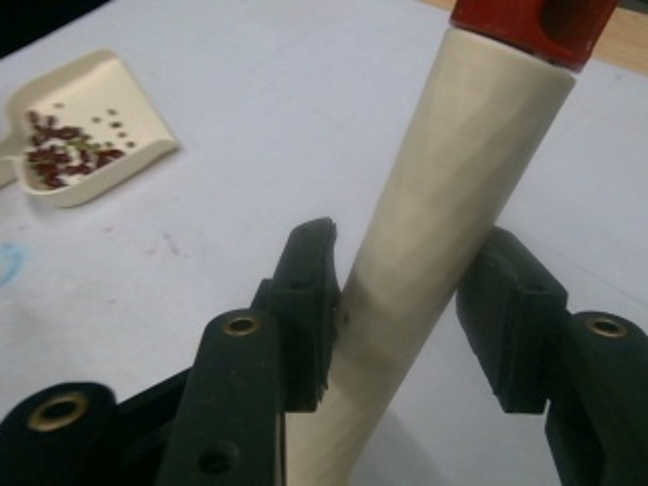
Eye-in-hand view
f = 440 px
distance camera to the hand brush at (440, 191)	8 cm
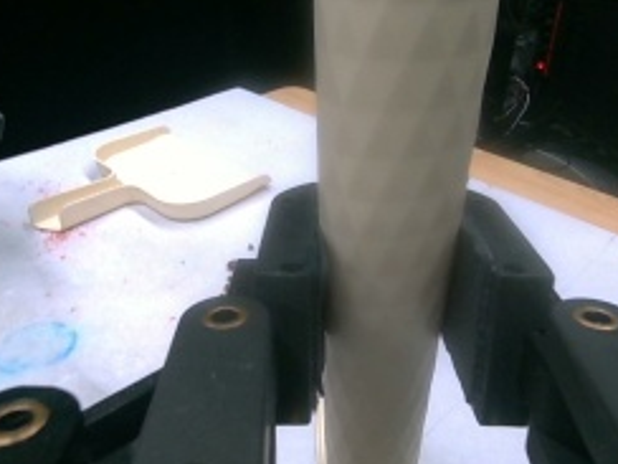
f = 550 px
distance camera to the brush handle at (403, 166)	8 cm
